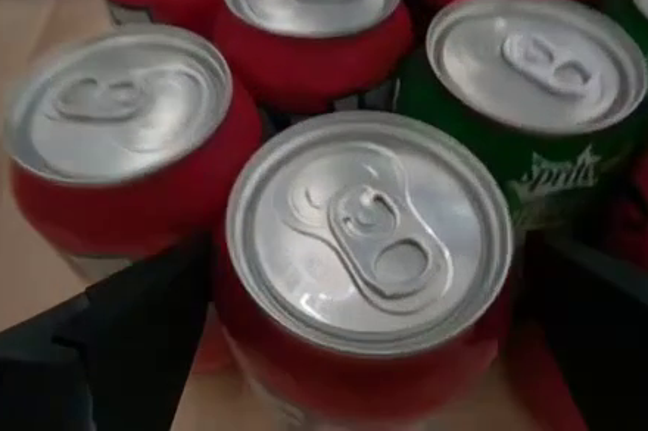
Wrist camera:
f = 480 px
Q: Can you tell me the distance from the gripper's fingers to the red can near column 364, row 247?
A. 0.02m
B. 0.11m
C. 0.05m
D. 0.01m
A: A
